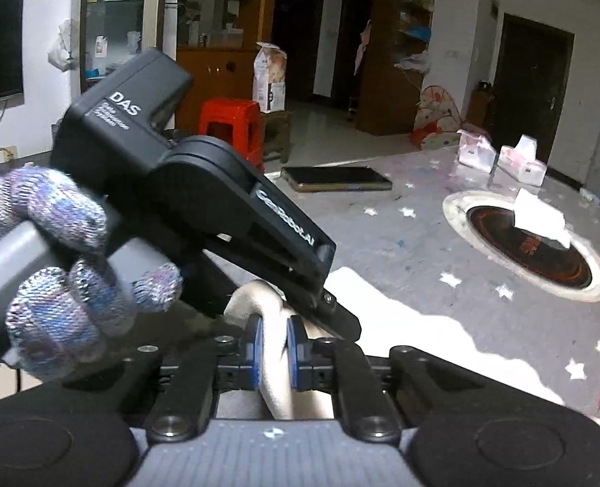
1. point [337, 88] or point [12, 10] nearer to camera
point [12, 10]
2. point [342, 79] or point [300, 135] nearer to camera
point [300, 135]
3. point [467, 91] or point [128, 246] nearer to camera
point [128, 246]
